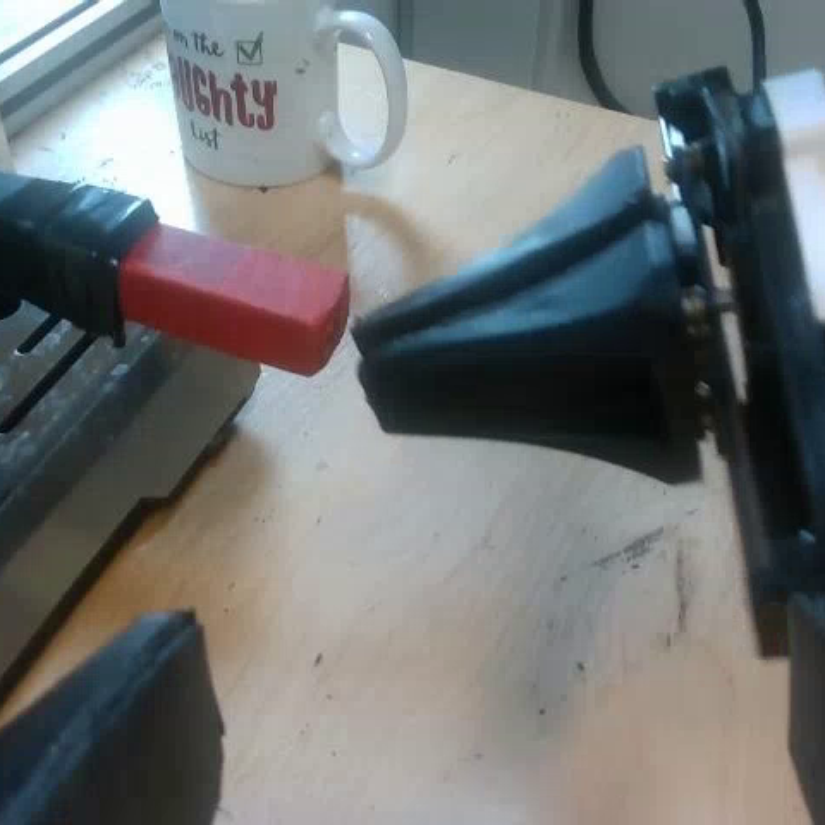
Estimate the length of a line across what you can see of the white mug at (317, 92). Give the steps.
Actual span ≈ 11.1 cm
Endpoints: (174, 92), (406, 92)
Apparent span = 406 - 174 = 232 px
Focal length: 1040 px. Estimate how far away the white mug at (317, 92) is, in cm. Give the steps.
Depth = focal length · actual span / apparent span = 1040 · 11.1 / 232 = 49.8 cm
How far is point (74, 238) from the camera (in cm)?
22.2
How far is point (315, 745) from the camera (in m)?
0.312
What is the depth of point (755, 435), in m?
0.180
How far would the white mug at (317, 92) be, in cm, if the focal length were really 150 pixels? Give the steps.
Depth = focal length · actual span / apparent span = 150 · 11.1 / 232 = 7.2 cm
